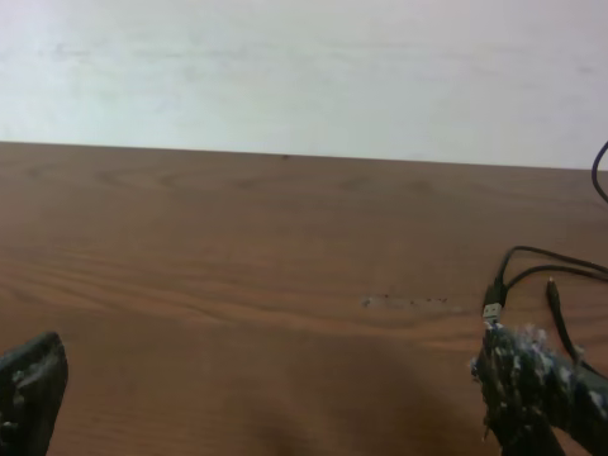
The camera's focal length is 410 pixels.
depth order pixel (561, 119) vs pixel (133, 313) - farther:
pixel (561, 119)
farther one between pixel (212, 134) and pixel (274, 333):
pixel (212, 134)
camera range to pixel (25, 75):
58.6 cm
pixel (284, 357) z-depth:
30.4 cm
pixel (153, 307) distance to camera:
34.0 cm
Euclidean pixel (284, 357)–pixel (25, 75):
59.7 cm
